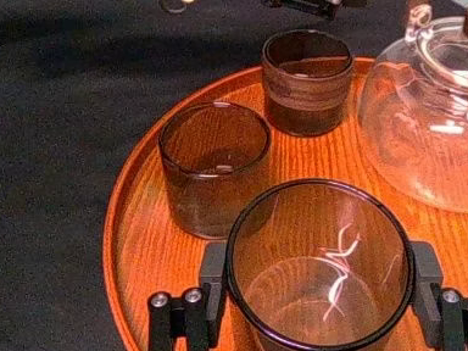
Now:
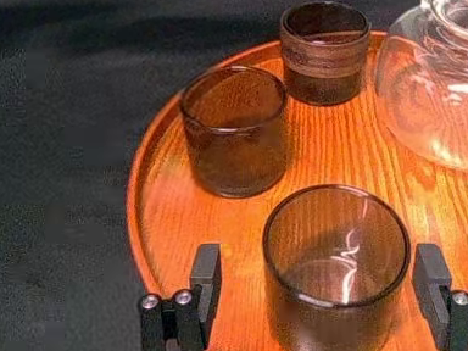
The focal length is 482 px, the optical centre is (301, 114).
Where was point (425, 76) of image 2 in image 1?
[409, 114]
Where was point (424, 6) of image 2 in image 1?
[409, 40]
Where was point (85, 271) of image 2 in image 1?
[56, 320]
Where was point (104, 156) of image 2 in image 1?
[77, 190]
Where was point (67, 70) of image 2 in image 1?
[38, 93]
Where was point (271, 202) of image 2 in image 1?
hidden
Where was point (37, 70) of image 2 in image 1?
[5, 92]
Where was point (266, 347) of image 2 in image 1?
out of view
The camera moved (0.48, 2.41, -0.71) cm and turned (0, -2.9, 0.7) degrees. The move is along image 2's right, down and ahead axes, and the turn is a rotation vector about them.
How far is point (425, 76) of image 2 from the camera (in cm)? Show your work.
In image 1: (409, 114)
Lens distortion: small
Without the rotation = (409, 114) rotated by (0, 2.9, -0.7) degrees = (435, 113)
Shift in y = 113 − 76 = 37 px
Pixels from centre = 113 − 114 = -1 px
Depth = (focal length × move down − pixels from centre × move ahead) ÷ shift = (482 × 2.41 − (-1) × (-0.71)) ÷ 37 = (1161.62 − 0.71) ÷ 37 = 1160.91 ÷ 37 = 31.4 cm
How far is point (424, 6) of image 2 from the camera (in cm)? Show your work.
In image 1: (409, 40)
Lens distortion: small
Without the rotation = (409, 40) rotated by (0, 2.9, -0.7) degrees = (434, 38)
Shift in y = 38 − 6 = 32 px
Pixels from centre = 38 − 114 = -76 px
Depth = (focal length × move down − pixels from centre × move ahead) ÷ shift = (482 × 2.41 − (-76) × (-0.71)) ÷ 32 = (1161.62 − 53.96) ÷ 32 = 1107.66 ÷ 32 = 34.6 cm
